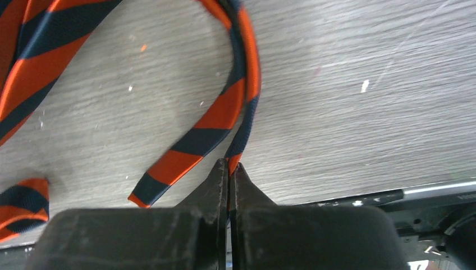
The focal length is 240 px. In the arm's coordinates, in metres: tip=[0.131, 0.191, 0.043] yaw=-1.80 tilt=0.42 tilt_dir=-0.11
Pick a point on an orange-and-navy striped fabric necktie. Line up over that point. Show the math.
Orange-and-navy striped fabric necktie: pixel (46, 26)
Where the gripper would land: (232, 143)
Error right in the picture ≈ -0.105 m
Error up in the picture ≈ 0.078 m
Picture right, in the arm's axes = (cos(yaw), sin(yaw)) = (cos(-1.80), sin(-1.80)) = (-0.227, -0.974)
Picture up, in the arm's axes = (-sin(yaw), cos(yaw)) = (0.974, -0.227)
Move = error right × picture right + error up × picture up = -0.105 × (-0.227, -0.974) + 0.078 × (0.974, -0.227) = (0.100, 0.085) m
New position = tip + move = (0.131, 0.191) + (0.100, 0.085) = (0.231, 0.276) m
Length of the move = √(0.100² + 0.085²) = 0.131 m
Lined up before the move (within 0.02 m)? 0.131 ≥ 0.02, so no
